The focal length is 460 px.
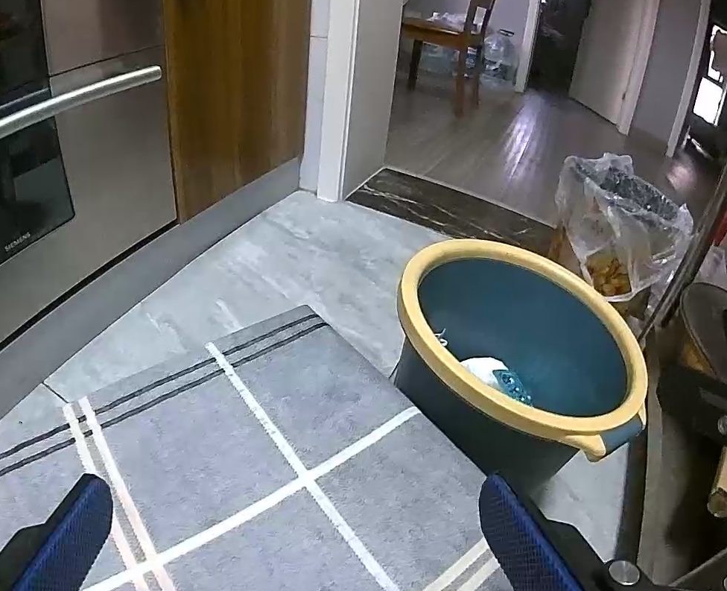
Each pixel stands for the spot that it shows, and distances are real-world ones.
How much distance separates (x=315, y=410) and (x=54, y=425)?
0.20 m

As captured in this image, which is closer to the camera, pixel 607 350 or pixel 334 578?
pixel 334 578

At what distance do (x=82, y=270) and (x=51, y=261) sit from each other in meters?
0.06

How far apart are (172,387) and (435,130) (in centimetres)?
167.5

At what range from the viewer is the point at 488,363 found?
1.830 ft

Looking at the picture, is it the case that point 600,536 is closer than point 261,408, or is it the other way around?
point 261,408

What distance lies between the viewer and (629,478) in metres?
0.59

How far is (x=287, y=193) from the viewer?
43.55 inches

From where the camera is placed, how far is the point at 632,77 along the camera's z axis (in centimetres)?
275.4

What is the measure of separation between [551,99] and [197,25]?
328.6cm

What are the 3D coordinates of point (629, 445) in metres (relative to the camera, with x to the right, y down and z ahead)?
(0.456, 0.229, 0.648)

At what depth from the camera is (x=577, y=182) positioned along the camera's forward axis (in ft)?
2.34

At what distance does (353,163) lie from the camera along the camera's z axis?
112.3cm

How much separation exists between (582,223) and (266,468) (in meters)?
0.66

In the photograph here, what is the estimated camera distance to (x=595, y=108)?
326.6cm

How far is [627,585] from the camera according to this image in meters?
0.06

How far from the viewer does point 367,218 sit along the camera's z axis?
1077 millimetres

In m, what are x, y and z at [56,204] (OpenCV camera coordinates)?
(-0.397, -0.134, 0.500)

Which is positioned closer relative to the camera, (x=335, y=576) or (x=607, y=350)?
(x=335, y=576)

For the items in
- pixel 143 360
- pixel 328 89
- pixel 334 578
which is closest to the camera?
pixel 334 578

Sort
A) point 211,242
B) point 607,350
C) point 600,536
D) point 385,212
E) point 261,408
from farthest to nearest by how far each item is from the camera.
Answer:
point 385,212, point 211,242, point 600,536, point 607,350, point 261,408

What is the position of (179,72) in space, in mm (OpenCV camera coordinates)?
(-270, -359, 618)

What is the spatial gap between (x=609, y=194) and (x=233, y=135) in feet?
2.20
